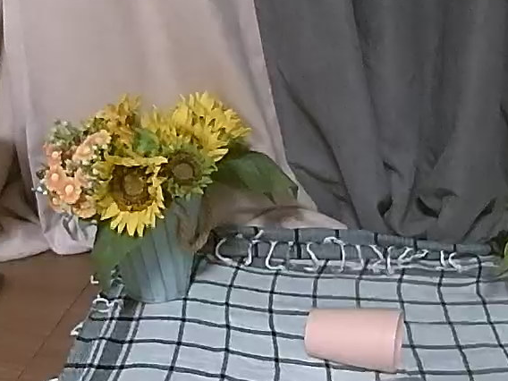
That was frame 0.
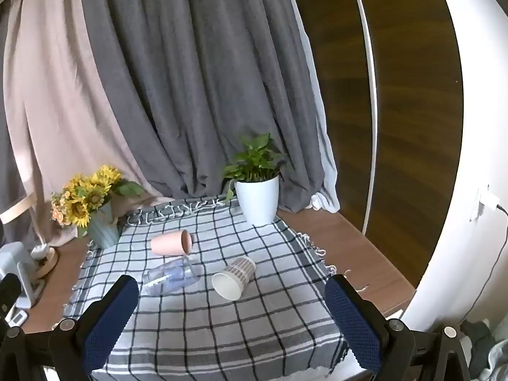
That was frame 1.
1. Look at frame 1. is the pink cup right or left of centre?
Left
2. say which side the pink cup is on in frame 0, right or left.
Right
